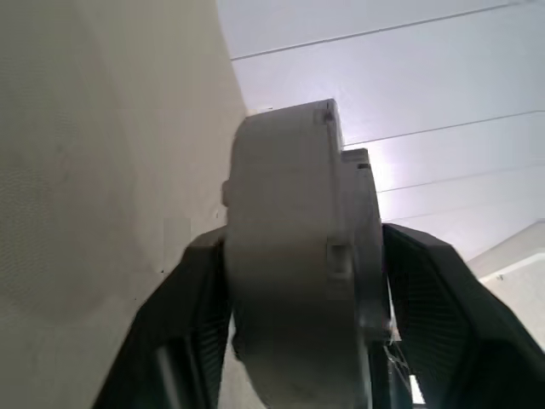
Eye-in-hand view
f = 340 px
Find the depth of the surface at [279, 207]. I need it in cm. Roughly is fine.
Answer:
8 centimeters
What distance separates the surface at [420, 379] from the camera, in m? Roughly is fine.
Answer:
0.08 meters
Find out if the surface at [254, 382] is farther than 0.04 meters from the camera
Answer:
yes
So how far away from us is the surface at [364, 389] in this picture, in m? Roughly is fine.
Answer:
0.08 meters
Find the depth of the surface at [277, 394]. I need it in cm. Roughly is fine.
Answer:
9 centimeters
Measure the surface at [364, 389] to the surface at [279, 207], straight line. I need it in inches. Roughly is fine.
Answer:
2 inches
